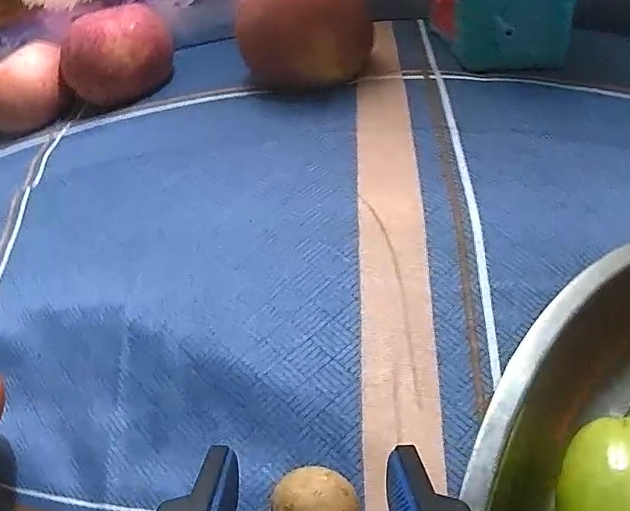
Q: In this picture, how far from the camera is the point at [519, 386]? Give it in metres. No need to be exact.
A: 0.12
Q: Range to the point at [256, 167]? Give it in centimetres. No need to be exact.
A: 22
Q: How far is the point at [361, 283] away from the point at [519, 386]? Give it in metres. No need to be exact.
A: 0.07
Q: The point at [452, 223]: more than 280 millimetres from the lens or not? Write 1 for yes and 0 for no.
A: 0
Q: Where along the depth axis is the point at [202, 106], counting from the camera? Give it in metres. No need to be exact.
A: 0.27
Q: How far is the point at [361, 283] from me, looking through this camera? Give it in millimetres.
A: 175
